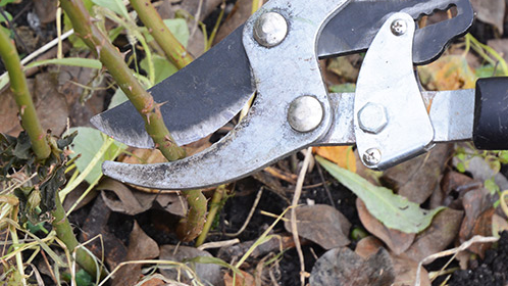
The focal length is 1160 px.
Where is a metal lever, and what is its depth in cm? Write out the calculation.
Pixel: (391, 98)
Endpoints: (389, 165), (393, 14)
Size in pixels = √((393 - 389)² + (165 - 14)²) = 151 px
Actual size ≈ 6.5 cm
Distance = focal length · actual size / size in pixels = 1160 · 6.5 / 151 = 49.9 cm
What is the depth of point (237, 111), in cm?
51.2
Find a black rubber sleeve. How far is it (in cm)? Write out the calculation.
Pixel: (497, 113)
Endpoints: (494, 149), (499, 78)
Size in pixels = √((499 - 494)² + (149 - 78)²) = 71 px
Actual size ≈ 3.0 cm
Distance = focal length · actual size / size in pixels = 1160 · 3.0 / 71 = 49.0 cm
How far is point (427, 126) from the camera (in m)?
0.490
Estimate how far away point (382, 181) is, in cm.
62.2
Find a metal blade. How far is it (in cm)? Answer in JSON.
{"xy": [232, 66], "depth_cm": 51.3}
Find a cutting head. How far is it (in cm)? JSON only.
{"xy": [277, 66], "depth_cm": 50.3}
